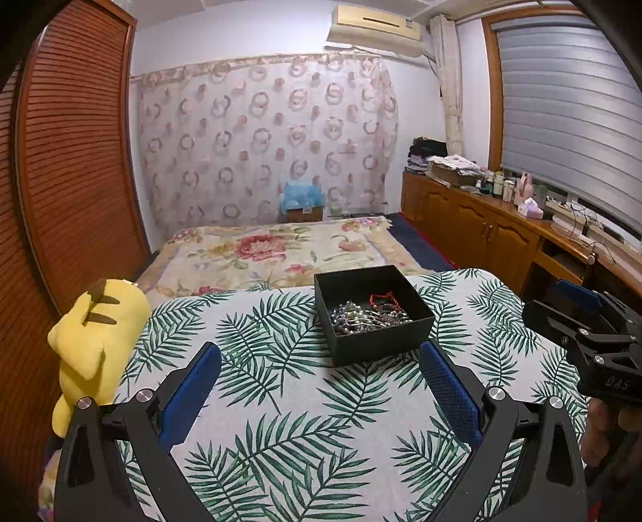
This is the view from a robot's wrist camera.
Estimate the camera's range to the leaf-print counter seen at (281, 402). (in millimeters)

About 242 millimeters.

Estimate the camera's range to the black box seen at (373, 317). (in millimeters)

About 315 millimeters.

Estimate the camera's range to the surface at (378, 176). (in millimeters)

About 2110 millimeters.

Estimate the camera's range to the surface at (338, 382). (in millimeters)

About 264 millimeters.

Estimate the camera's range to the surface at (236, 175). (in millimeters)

About 1891 millimeters.

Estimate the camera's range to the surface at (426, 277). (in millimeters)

About 439 millimeters.

